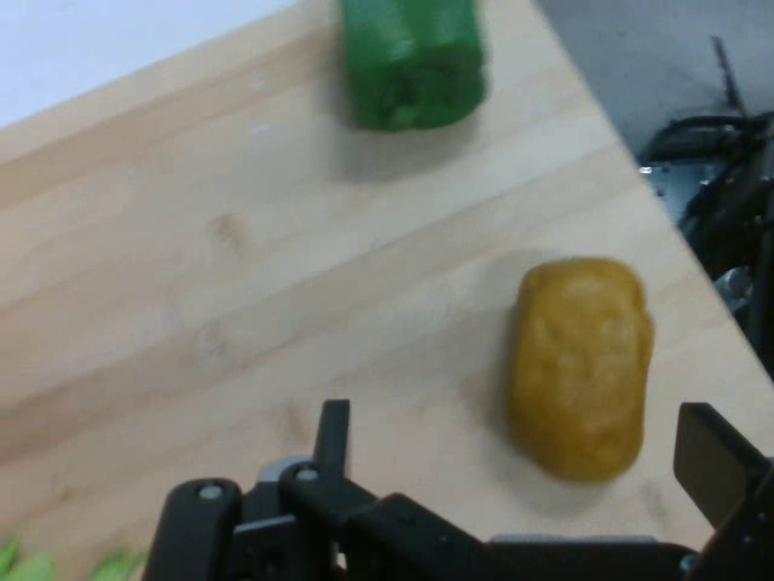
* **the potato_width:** 0.05m
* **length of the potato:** 0.09m
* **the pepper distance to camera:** 0.30m
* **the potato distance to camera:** 0.28m
